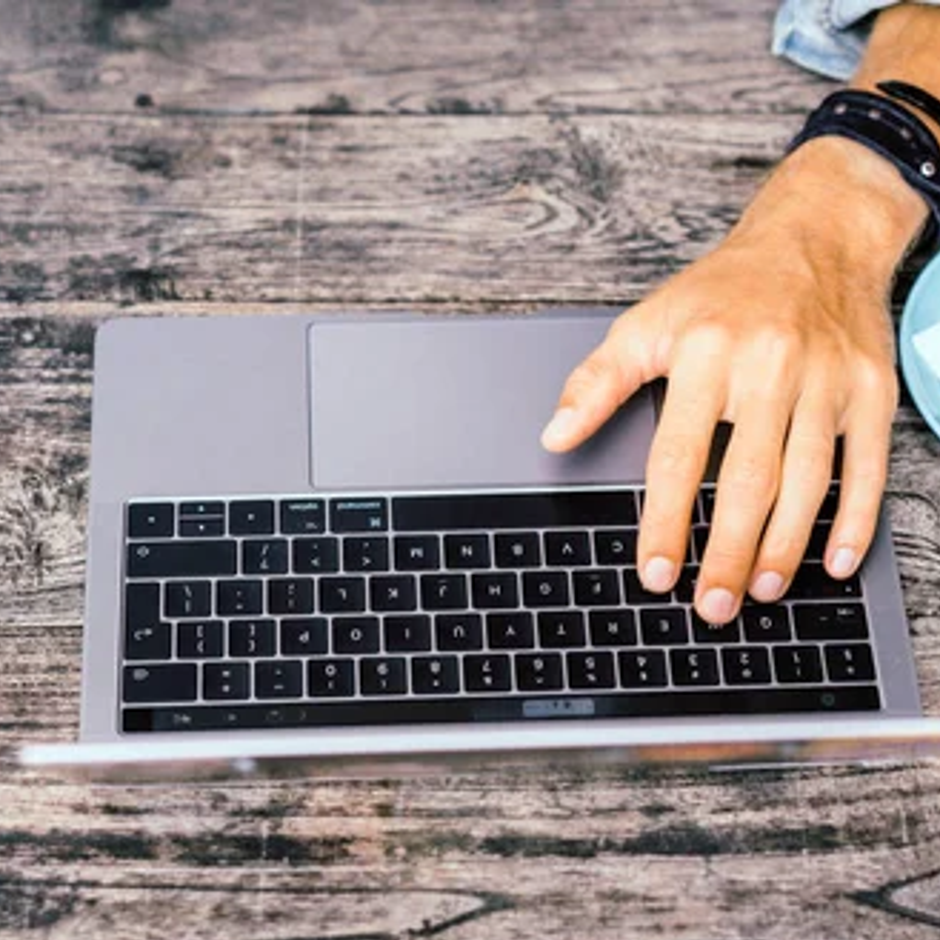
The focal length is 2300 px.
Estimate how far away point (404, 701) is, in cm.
79.8
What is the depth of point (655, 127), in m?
0.954
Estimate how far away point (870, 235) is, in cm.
91.3
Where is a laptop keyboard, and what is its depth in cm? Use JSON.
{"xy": [452, 615], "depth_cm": 81.2}
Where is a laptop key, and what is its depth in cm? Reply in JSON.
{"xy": [518, 510], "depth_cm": 83.3}
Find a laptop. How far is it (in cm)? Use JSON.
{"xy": [432, 570], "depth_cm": 82.0}
